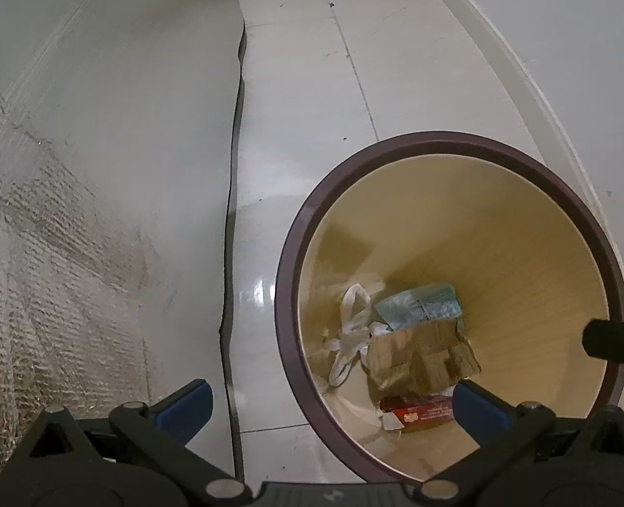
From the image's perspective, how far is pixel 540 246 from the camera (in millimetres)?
260

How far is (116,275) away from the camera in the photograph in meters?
0.200

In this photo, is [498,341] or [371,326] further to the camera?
[371,326]

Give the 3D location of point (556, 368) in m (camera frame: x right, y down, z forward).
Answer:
(0.202, 0.090, 0.240)

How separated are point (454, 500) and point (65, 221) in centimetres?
19.0

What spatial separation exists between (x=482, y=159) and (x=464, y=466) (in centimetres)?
23.3

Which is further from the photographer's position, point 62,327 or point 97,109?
point 97,109

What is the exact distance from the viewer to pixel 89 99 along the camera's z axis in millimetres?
165

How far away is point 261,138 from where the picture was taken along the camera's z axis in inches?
21.97

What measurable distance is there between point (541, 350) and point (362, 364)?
0.212 metres

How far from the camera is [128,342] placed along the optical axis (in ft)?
0.665

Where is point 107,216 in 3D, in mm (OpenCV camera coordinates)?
(-122, -25, 192)

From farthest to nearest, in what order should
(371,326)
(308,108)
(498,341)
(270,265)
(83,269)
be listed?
1. (308,108)
2. (270,265)
3. (371,326)
4. (498,341)
5. (83,269)

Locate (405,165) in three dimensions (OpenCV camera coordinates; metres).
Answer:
(0.063, -0.062, 0.242)

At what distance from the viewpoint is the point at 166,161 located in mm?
283

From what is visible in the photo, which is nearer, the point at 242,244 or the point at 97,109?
the point at 97,109

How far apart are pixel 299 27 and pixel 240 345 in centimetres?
66.4

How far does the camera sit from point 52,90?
0.427ft

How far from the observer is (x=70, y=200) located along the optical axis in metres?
0.155

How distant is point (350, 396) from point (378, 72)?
562 mm

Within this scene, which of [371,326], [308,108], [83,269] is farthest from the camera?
[308,108]

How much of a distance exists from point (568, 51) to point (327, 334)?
0.592 meters

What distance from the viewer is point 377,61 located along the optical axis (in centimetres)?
63.5
